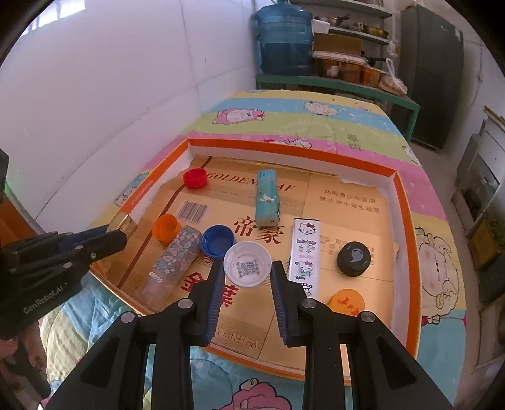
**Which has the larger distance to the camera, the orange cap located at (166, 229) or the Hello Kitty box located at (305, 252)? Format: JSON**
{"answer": "orange cap"}

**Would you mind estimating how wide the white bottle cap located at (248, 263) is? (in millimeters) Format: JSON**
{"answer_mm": 30}

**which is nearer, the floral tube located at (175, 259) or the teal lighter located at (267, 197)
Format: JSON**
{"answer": "floral tube"}

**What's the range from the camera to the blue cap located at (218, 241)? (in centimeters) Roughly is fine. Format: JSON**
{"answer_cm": 17}

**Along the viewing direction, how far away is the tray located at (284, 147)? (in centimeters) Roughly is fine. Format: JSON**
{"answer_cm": 23}

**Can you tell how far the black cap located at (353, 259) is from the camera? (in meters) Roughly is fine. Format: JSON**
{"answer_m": 0.14}

